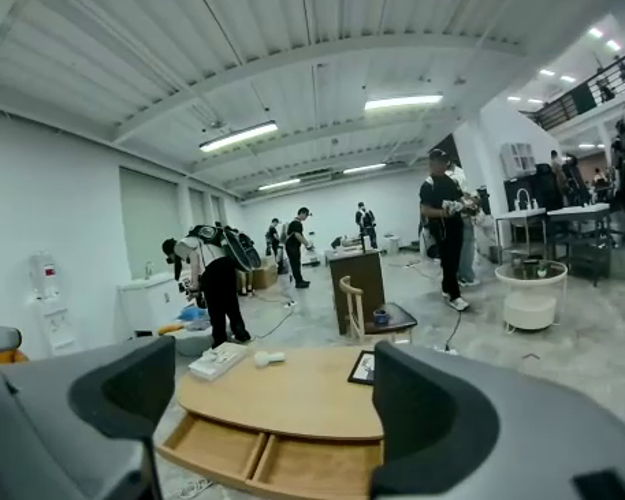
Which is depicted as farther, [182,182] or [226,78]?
[182,182]

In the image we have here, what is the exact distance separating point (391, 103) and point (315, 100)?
41.83 inches

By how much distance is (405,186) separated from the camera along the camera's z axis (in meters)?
5.06

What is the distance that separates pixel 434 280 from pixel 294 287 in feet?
8.27

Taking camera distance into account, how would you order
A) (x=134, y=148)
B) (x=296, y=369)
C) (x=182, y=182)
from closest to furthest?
(x=296, y=369) → (x=134, y=148) → (x=182, y=182)

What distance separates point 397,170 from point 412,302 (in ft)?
12.49

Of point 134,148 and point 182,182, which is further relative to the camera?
point 182,182

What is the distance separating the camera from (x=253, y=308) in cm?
316.7

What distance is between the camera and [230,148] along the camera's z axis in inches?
133.37

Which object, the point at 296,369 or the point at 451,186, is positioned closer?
the point at 296,369

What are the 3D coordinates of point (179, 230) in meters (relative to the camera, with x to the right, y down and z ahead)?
(-2.590, -0.381, 3.519)

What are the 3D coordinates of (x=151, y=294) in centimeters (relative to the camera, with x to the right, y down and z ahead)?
(-185.6, 54.8, 193.9)

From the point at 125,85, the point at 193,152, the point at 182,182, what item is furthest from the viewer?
the point at 182,182

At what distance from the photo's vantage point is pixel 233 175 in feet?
14.89

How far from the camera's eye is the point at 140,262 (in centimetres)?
238.2

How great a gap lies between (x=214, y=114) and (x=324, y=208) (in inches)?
131.49

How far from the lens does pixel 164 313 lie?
2108 mm

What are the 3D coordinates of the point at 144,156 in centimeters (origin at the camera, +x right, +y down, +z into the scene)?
(-248.4, -142.4, 229.5)

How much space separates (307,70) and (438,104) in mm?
2706

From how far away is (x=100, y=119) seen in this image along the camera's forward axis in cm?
139.1

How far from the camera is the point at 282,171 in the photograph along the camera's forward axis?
4.72m

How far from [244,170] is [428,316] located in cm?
446.1

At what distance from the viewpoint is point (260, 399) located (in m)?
0.64
